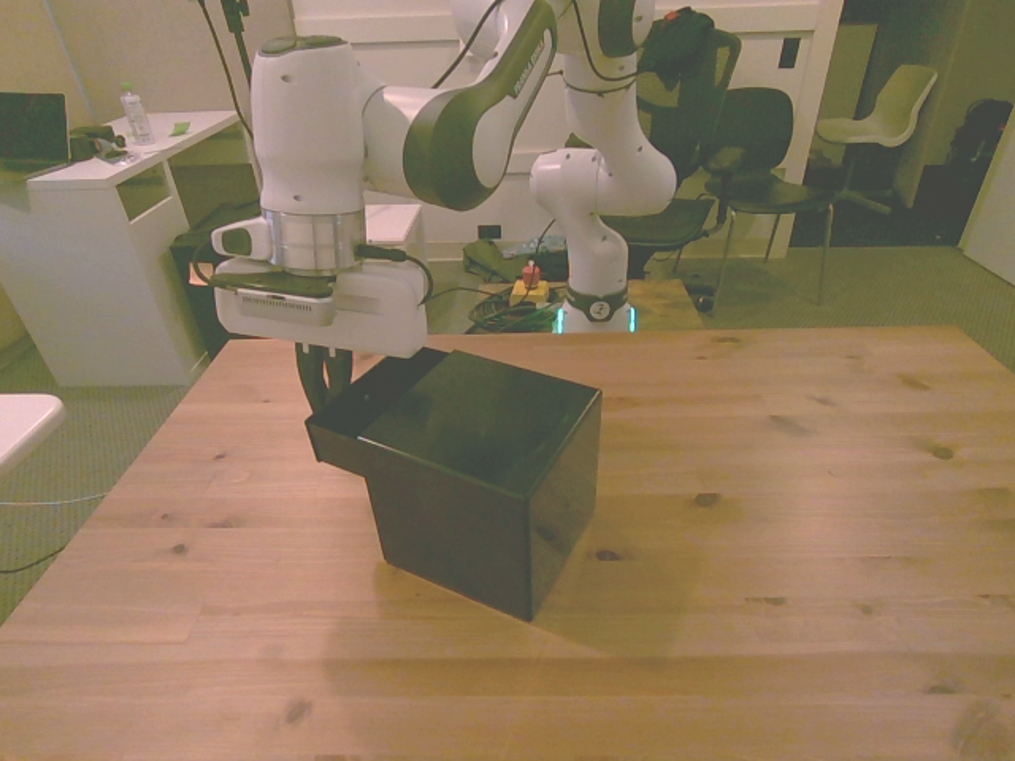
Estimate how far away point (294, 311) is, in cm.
56.3
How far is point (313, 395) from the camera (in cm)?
60.3
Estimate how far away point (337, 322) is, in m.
0.557
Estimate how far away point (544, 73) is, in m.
0.604
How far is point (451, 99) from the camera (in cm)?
49.6
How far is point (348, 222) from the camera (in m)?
0.518
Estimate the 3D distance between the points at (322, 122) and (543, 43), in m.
0.242
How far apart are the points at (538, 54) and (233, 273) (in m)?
0.347
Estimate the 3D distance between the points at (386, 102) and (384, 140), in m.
0.034
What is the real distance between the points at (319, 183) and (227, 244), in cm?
10.8
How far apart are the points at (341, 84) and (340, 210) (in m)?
0.094
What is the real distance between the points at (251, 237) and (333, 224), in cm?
7.5
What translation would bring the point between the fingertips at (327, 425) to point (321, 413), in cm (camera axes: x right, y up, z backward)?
-0.2, 1.4, 1.5
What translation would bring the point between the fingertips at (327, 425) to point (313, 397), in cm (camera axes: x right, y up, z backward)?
-0.7, 3.0, 2.4
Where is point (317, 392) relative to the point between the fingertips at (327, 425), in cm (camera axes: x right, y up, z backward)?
-0.1, 3.4, 2.7
